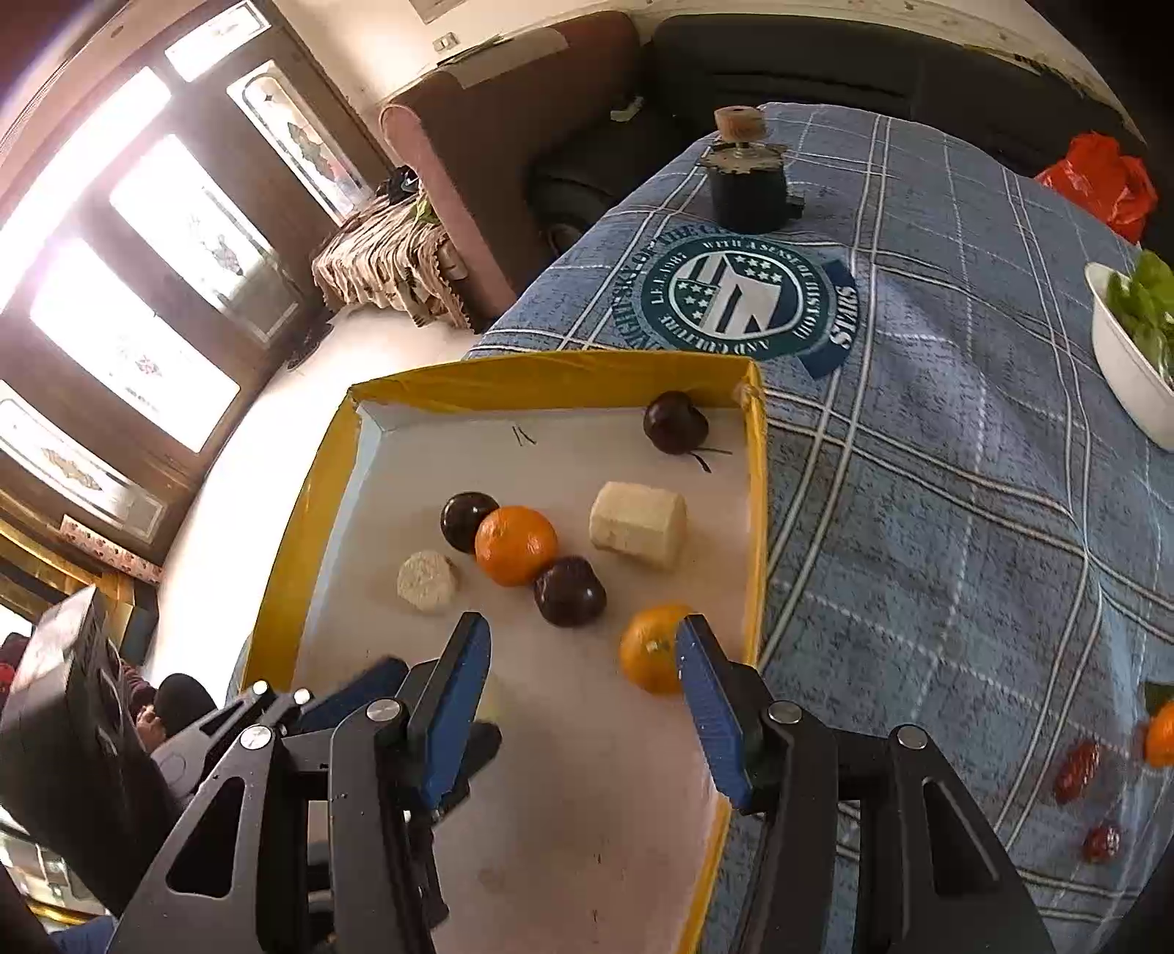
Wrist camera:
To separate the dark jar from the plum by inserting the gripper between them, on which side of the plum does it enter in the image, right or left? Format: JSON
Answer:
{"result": "right"}
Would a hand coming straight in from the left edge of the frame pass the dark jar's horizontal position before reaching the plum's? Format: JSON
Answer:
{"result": "no"}
